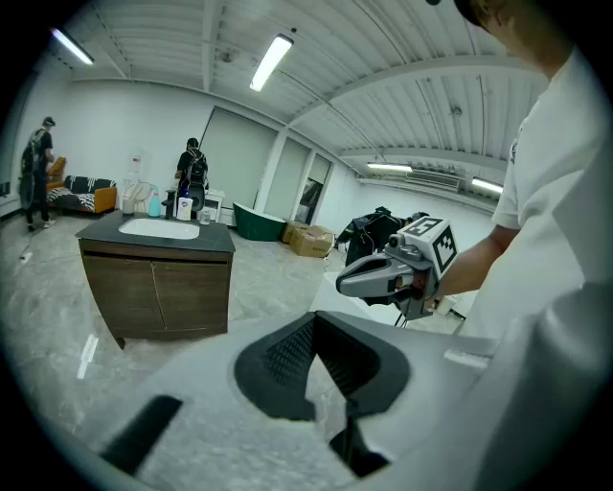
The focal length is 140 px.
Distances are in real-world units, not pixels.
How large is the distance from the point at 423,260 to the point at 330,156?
4612 mm

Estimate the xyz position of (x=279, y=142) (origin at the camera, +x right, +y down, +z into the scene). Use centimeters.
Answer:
(-73.7, -250.0, 309.1)

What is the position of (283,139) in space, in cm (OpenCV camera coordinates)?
(-62.6, -260.0, 311.2)

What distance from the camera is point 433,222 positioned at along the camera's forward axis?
18.2 centimetres

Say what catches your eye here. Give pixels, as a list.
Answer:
- counter (151, 241)

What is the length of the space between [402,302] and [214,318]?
3.260ft

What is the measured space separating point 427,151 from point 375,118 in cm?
118.0

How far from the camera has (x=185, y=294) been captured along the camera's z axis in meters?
0.592

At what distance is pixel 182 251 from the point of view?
20.58 inches

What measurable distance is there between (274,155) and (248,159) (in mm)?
632

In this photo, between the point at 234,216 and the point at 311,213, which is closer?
the point at 234,216

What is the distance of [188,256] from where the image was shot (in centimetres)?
54.7

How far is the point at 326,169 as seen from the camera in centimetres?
417.5

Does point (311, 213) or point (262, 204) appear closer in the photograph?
point (262, 204)

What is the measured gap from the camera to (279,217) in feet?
13.098

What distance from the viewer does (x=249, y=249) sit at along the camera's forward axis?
8.348 ft

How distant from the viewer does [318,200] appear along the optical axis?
4.444 meters

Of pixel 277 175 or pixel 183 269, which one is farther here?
pixel 277 175
